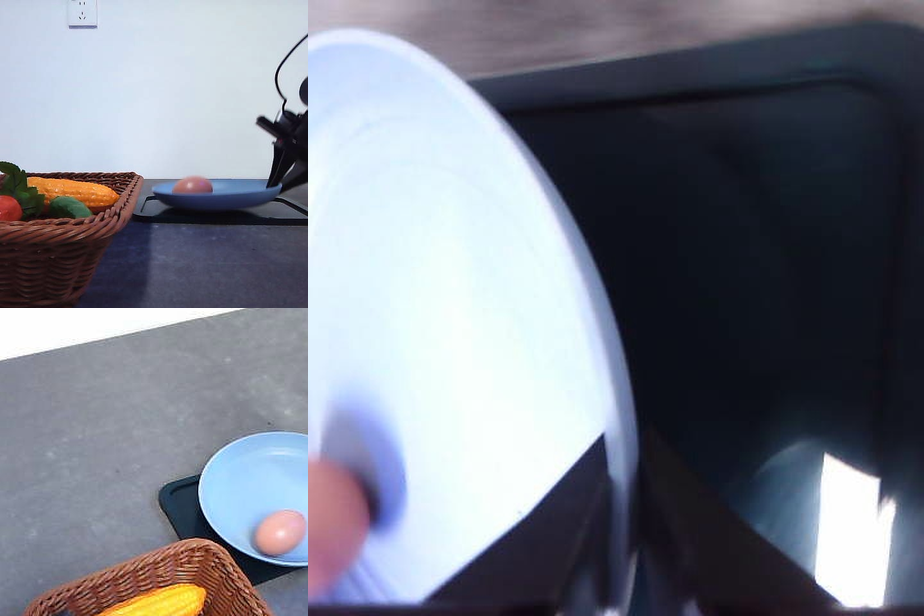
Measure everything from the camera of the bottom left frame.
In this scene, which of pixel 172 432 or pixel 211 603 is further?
pixel 172 432

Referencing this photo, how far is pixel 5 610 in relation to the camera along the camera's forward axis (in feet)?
1.69

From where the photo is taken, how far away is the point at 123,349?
855 mm

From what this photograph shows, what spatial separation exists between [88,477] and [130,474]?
52 millimetres

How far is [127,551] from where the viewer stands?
56.3 cm

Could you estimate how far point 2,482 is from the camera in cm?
64.2

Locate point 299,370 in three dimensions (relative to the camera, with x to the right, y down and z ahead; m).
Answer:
(0.236, -0.149, 0.819)

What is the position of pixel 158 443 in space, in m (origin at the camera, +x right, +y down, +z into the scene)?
(0.006, -0.024, 0.691)

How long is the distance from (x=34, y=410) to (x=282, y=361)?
0.40 metres

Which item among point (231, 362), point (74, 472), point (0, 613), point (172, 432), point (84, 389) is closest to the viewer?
point (0, 613)

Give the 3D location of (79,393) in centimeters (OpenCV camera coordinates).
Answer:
(-10.8, -9.9, 77.1)

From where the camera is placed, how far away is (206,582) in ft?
1.61

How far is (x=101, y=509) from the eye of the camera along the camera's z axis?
60.8cm

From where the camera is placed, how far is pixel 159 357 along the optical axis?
33.05 inches

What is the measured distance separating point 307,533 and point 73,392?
0.40 m

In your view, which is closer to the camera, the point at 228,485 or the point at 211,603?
the point at 211,603

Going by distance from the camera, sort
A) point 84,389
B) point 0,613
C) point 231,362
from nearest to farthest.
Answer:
point 0,613 → point 84,389 → point 231,362

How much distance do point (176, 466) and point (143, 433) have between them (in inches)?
3.04

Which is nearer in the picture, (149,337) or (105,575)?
(105,575)

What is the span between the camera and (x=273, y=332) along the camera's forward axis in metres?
0.90

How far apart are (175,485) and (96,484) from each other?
97 millimetres

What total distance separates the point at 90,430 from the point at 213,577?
30.9 cm

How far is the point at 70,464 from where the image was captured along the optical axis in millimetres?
664
